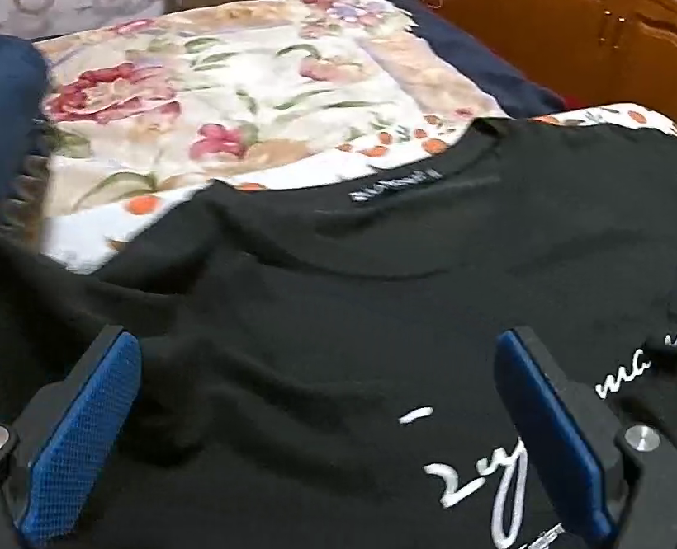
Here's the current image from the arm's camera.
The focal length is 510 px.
Which lies at a shorter distance from the camera: the spot at [158, 488] or the spot at [114, 47]? Reply in plain English.
The spot at [158, 488] is the nearer one.
Is it the case that the spot at [131, 120] lies farther from the camera than the spot at [131, 39]?
no
Is the camera more than 80 in away from the spot at [529, 62]?
no
